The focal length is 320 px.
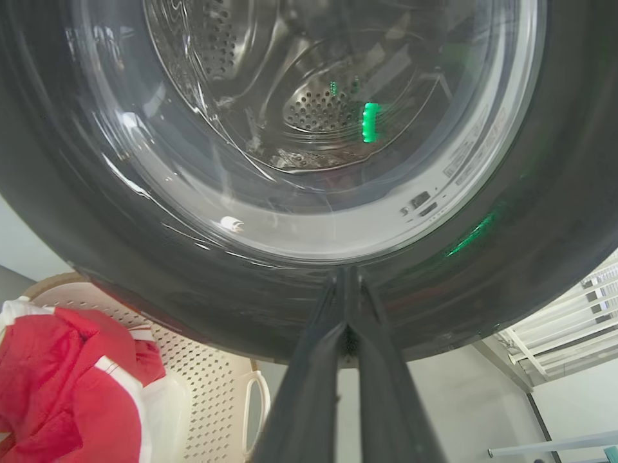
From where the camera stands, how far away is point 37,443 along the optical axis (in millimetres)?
309

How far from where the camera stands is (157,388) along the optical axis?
1.606 feet

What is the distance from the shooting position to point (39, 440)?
31.1 cm

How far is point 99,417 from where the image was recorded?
1.042ft

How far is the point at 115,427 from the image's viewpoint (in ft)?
1.059

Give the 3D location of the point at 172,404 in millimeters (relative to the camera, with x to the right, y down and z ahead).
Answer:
(-204, 262, 503)

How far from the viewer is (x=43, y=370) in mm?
336

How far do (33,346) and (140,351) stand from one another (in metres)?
0.136

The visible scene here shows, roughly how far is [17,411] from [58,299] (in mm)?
112

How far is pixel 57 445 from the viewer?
0.304m

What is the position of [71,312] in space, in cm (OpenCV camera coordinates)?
(-24.7, 8.4, 35.4)

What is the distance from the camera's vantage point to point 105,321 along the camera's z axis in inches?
15.08

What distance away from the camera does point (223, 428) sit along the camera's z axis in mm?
466

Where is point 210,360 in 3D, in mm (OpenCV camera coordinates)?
(-153, 202, 518)
